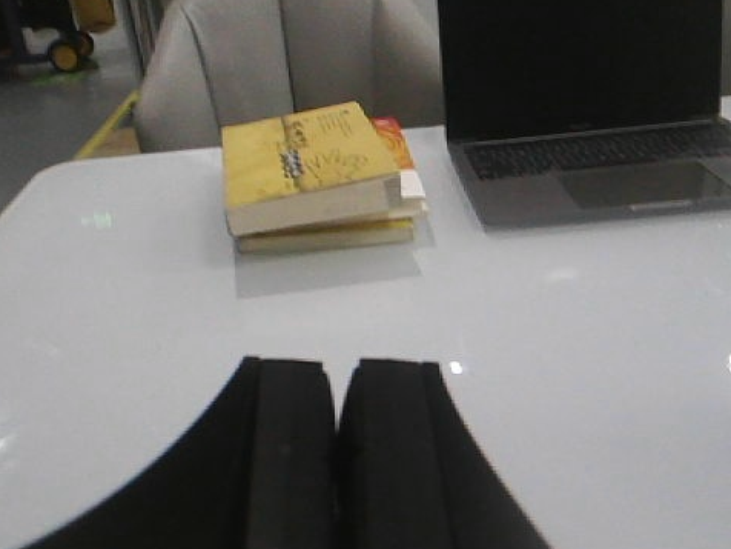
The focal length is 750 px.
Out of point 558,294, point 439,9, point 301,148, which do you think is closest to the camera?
point 558,294

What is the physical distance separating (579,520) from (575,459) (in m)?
0.04

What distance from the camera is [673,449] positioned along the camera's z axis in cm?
41.0

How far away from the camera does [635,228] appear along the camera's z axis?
636mm

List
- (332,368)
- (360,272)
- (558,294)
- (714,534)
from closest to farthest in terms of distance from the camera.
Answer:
(714,534) < (332,368) < (558,294) < (360,272)

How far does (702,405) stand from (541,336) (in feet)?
0.35

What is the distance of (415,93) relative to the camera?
43.35 inches

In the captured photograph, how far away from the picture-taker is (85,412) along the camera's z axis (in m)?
0.47

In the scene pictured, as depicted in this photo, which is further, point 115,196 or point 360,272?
point 115,196

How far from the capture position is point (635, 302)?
539mm

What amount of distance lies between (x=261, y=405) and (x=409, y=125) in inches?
41.51

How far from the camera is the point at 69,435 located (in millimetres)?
456

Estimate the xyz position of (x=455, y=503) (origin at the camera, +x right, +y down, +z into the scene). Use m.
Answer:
(0.010, 0.025, 0.084)

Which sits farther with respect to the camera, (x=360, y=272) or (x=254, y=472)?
(x=360, y=272)

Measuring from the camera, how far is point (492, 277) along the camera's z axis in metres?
0.58

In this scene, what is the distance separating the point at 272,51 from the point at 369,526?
1138mm

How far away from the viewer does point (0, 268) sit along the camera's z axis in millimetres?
668

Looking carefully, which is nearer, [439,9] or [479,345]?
[479,345]

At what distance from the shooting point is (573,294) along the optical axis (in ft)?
1.81

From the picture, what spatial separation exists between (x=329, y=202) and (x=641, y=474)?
1.022 ft

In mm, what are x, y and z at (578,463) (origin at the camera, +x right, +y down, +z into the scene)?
(111, 99, 406)

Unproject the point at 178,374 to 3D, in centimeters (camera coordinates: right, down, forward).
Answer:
(-12.5, 6.7, 50.4)

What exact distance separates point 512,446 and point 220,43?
0.86m
